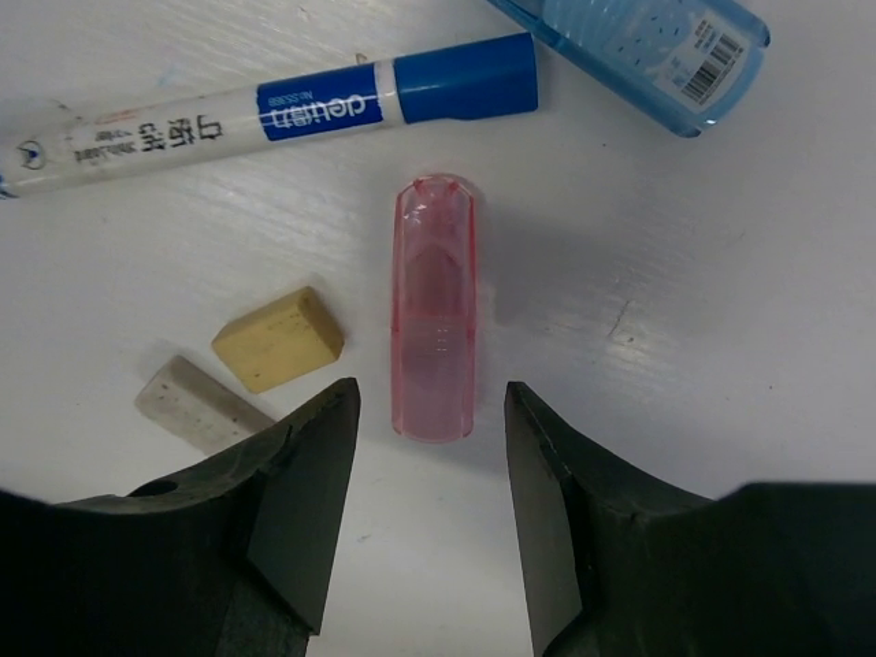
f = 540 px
- how far left-right is the pink stick @ (434, 316) relative to the hand
Tell me briefly.
- It's 1 millimetre to the right.
- How far should I advance the hand so its fingertips are level with the paler eraser block @ (190, 401)? Tell me briefly.
- Around 9 millimetres to go.
- How far the fingers are from the tan eraser block @ (279, 338)? Tell me briefly.
- The gap is 47 millimetres.
- What distance along the pointing axis separates the jaws from the blue-white marker pen @ (273, 117)? Tell me briefly.
- I'd say 32 millimetres.
- How far would the fingers have to move in a straight line to touch the light-blue clip @ (643, 41)? Tell me briefly.
- The gap is 99 millimetres.
- Along the gripper's forward direction, how far do the fingertips have left to the pink stick @ (434, 316)? Tell me briefly.
- Approx. 20 millimetres.
